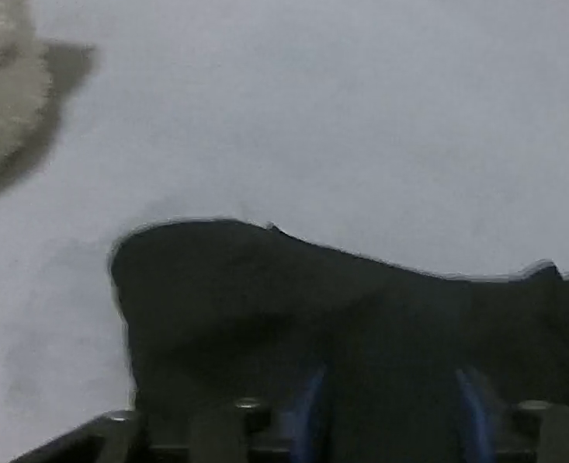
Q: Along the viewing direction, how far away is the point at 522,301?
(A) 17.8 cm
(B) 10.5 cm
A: A
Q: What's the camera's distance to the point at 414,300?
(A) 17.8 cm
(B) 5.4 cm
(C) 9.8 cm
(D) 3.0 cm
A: A
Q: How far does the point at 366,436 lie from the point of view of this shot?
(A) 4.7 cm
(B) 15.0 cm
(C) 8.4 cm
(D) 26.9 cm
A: B
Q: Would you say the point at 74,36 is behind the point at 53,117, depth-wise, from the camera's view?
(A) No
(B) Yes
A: B
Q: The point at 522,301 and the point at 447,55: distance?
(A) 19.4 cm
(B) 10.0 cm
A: A
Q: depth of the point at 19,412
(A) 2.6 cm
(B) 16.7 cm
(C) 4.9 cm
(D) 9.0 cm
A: B
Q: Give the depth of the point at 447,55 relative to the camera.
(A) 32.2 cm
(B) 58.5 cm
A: A
